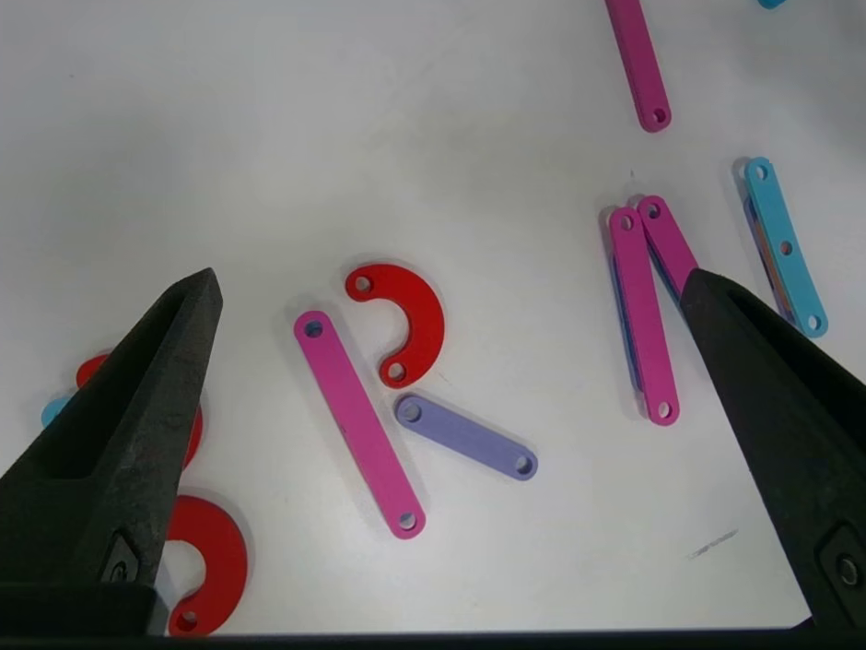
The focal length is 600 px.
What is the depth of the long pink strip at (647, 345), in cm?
35.3
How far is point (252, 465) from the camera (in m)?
0.308
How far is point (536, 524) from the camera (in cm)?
33.9
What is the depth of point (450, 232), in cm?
33.7
